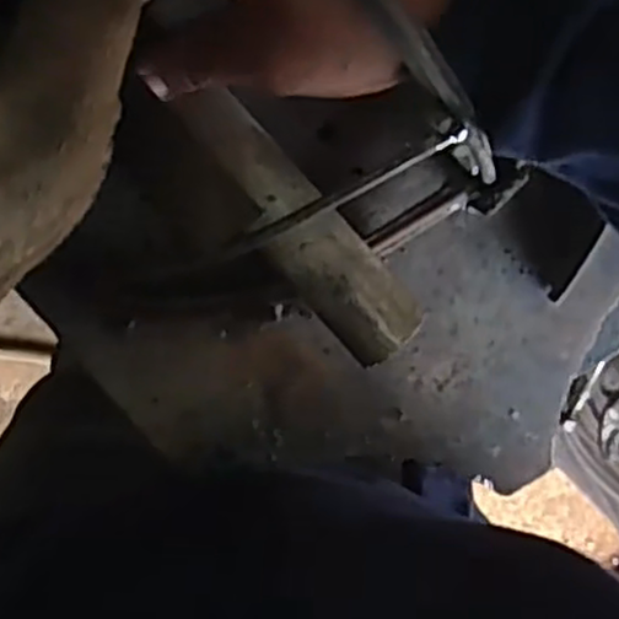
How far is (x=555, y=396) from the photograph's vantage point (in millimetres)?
389

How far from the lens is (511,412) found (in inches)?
15.43

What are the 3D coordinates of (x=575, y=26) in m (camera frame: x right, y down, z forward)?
(0.079, -0.084, 0.253)

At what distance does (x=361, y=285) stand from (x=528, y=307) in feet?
0.290

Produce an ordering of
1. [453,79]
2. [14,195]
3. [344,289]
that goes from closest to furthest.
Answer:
[14,195] → [453,79] → [344,289]

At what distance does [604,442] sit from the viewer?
691 millimetres

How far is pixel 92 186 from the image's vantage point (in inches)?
9.31

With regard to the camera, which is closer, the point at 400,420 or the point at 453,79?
the point at 453,79

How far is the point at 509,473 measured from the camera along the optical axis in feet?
1.300

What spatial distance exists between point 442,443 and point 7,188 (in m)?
0.235

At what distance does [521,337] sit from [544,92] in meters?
0.144

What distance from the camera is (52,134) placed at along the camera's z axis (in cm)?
21.4

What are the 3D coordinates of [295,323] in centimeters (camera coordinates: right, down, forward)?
(-0.6, 0.5, 38.7)

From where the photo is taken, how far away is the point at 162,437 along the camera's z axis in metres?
0.397

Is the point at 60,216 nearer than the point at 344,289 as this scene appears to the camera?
Yes

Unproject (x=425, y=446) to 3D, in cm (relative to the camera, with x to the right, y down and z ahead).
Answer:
(5.0, 5.7, 39.6)

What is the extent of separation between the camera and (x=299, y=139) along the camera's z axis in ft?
1.243

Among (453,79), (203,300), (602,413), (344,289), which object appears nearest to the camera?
(453,79)

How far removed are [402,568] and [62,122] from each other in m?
0.275

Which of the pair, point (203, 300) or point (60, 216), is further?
point (203, 300)

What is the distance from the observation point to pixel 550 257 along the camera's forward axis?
377 mm

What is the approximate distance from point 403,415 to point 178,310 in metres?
0.106

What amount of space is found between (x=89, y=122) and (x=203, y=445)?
207mm
